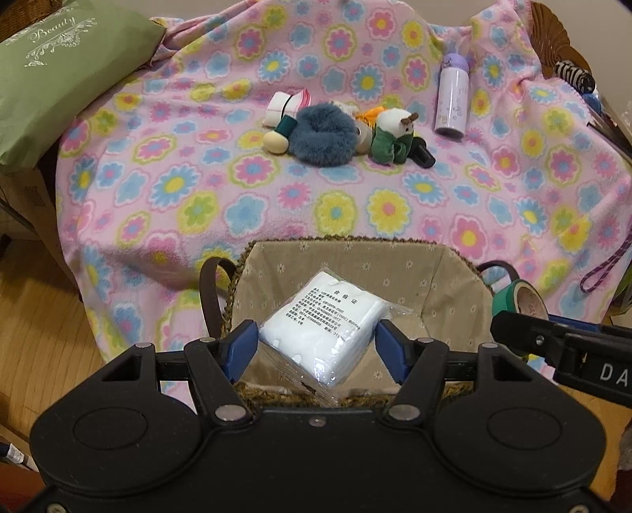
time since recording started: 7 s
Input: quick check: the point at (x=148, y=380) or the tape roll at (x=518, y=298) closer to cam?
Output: the point at (x=148, y=380)
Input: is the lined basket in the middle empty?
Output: no, there's a packet in it
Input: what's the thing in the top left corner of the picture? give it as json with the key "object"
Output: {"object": "green pillow"}
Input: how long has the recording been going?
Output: it's been going for 7 seconds.
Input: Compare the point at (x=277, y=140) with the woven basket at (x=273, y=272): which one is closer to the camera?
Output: the woven basket
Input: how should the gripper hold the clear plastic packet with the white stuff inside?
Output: gently, without tearing the plastic
